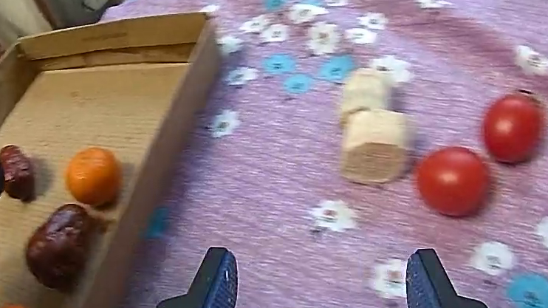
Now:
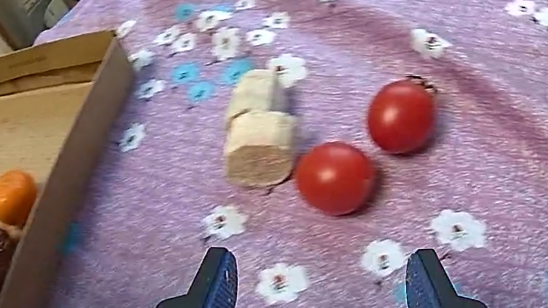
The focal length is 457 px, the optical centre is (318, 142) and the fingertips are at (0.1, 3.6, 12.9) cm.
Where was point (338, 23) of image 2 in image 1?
[438, 30]
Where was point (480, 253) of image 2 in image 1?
out of view
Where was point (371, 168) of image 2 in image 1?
[483, 174]
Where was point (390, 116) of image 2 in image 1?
[504, 127]
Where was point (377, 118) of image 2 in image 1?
[492, 128]
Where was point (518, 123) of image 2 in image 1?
out of view
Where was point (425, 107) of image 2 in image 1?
[534, 121]
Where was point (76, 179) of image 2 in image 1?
[166, 162]
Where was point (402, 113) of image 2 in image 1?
[516, 126]
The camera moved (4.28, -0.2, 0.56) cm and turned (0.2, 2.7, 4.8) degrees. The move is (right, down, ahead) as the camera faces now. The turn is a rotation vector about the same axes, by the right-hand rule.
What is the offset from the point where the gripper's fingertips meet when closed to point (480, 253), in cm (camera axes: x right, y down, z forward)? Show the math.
Same point in image 1: out of view, so can't triangulate
Depth by eye ≈ 16.2 cm
Right of the camera ≈ 6.2 cm
Down from the camera ≈ 4.2 cm
Offset = (right, down, depth) - fingertips = (6.2, 4.2, 16.2) - (0.1, 3.6, 12.9) = (6.1, 0.6, 3.3) cm
Would the fingertips close on that exact spot? no
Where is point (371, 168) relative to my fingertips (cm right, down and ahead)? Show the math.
Same point in image 1: (483, 174)
Lens distortion: too large to triangulate
Depth by eye ≈ 18.0 cm
Right of the camera = (x - centre x) × depth / focal length = (371 - 318) × 18.0 / 457 = 2.1 cm
Down from the camera = (y - centre y) × depth / focal length = (168 - 142) × 18.0 / 457 = 1.0 cm
Offset = (right, down, depth) - fingertips = (2.1, 1.0, 18.0) - (0.1, 3.6, 12.9) = (2.0, -2.6, 5.1) cm
Would the fingertips close on that exact spot? no
